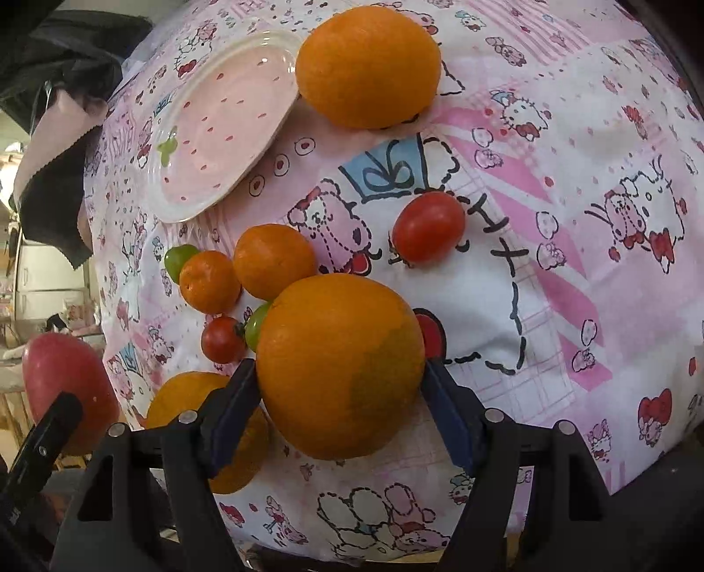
the spot at pixel x=375, y=241 distance from lens = 5.5 inches.
camera depth of the spot at pixel x=170, y=112 = 8.2 inches.
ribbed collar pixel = Can't see any ribbed collar.
